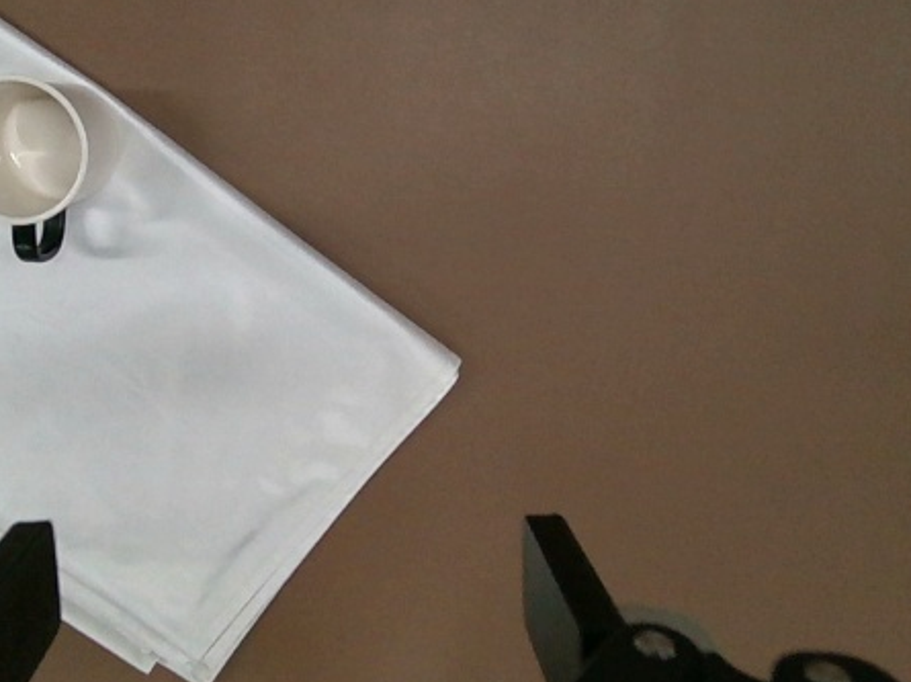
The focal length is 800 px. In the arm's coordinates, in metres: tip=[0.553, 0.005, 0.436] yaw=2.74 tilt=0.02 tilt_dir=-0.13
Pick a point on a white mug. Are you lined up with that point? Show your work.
White mug: pixel (17, 146)
Where the gripper would land: (335, 258)
Offset right in the picture ≈ -0.213 m
Offset up in the picture ≈ 0.080 m
Picture right, in the arm's axes = (cos(yaw), sin(yaw)) = (cos(2.74), sin(2.74)) = (-0.920, 0.391)
Picture up, in the arm's axes = (-sin(yaw), cos(yaw)) = (-0.391, -0.920)
Move = offset right × picture right + offset up × picture up = -0.213 × (-0.920, 0.391) + 0.080 × (-0.391, -0.920) = (0.165, -0.157) m
New position = tip + move = (0.553, 0.005) + (0.165, -0.157) = (0.718, -0.152) m
Length of the move = √(0.165² + (-0.157)²) = 0.228 m
Lined up (within 0.02 m)? 0.228 ≥ 0.02, so no
